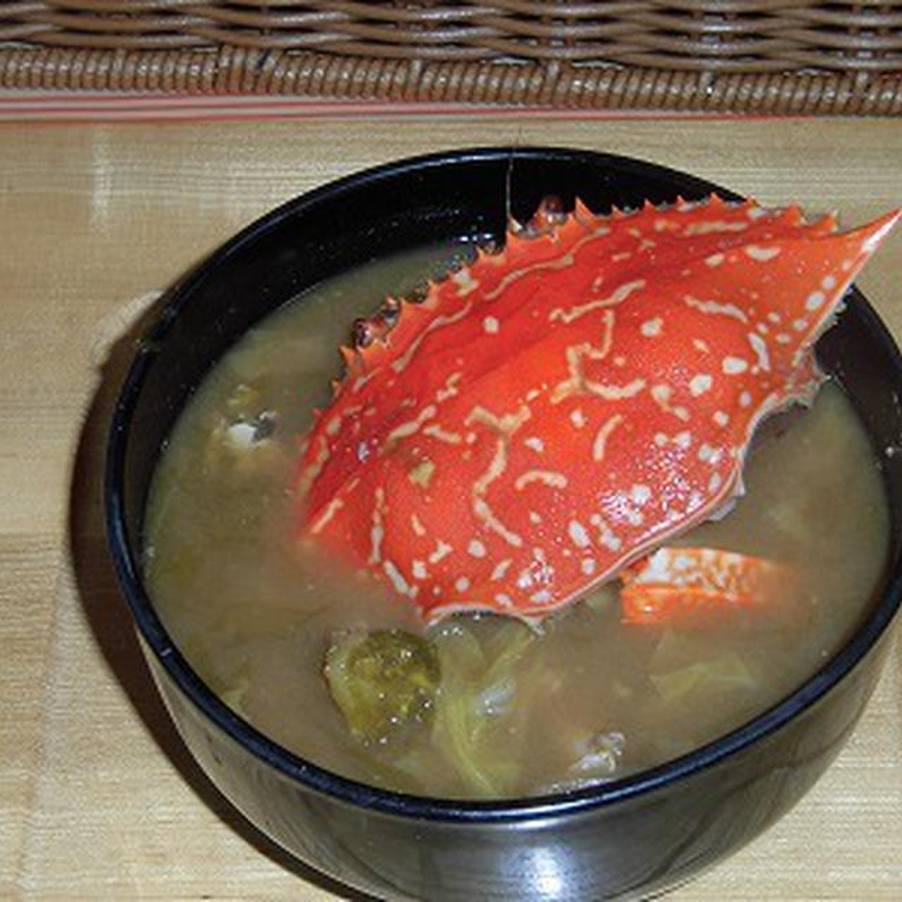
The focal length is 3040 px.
As the crow flies, the red crab shell seen at (568, 400) to the crab leg seen at (701, 584) is 4.2 cm.
The red crab shell has a depth from the camera of 52.5 cm.
From the camera's viewpoint, the closer of the spot at pixel (106, 267) and the crab leg is the crab leg.
